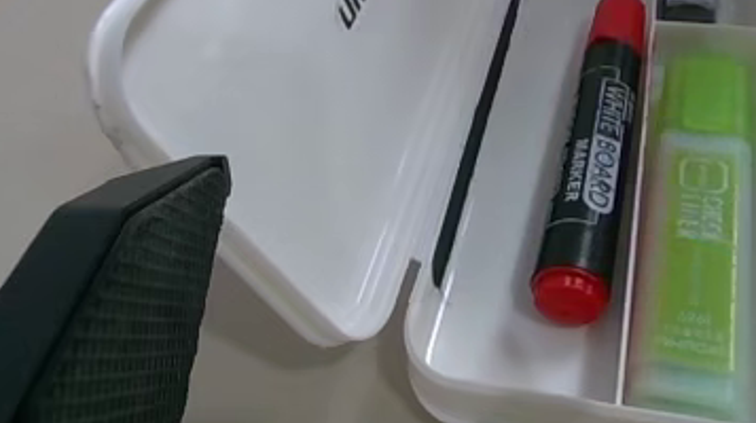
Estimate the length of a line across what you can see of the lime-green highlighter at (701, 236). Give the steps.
Physical size ≈ 2.5 cm
Opposite edges: (644, 233), (748, 239)
Size in the image = √((748 − 644)² + (239 − 233)²) = 104 px
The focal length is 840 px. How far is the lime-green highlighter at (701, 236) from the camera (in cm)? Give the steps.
Depth = focal length × physical size ÷ size in the image = 840 × 2.5 ÷ 104 = 20.2 cm
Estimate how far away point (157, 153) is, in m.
0.143
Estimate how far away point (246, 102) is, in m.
0.171
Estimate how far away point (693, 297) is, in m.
0.189
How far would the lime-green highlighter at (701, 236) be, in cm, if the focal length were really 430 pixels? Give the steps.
Depth = focal length × physical size ÷ size in the image = 430 × 2.5 ÷ 104 = 10.3 cm
